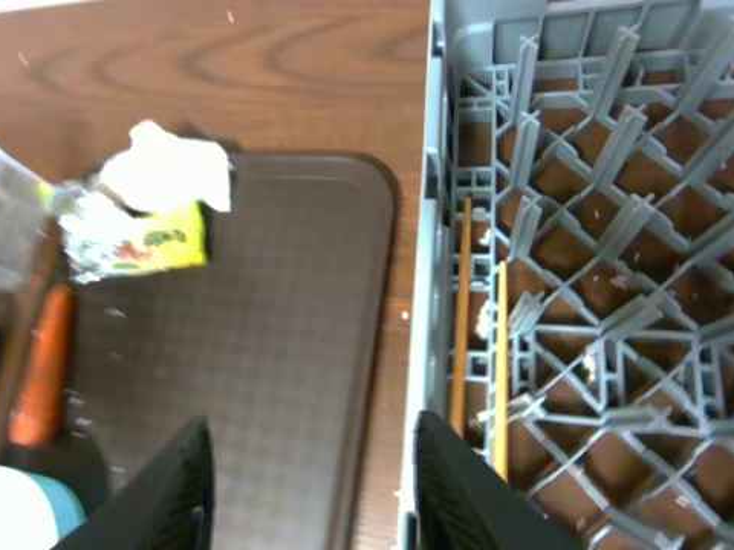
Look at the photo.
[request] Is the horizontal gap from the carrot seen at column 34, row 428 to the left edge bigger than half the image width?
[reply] no
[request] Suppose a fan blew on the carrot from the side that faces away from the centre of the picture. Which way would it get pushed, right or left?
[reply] right
